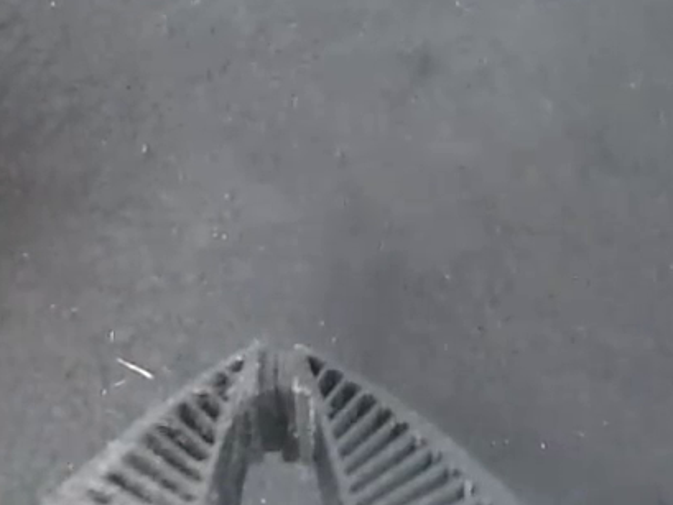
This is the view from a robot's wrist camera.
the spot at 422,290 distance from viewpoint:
16.3 centimetres
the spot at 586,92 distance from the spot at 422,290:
5.9 centimetres
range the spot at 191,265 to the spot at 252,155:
2.9 centimetres
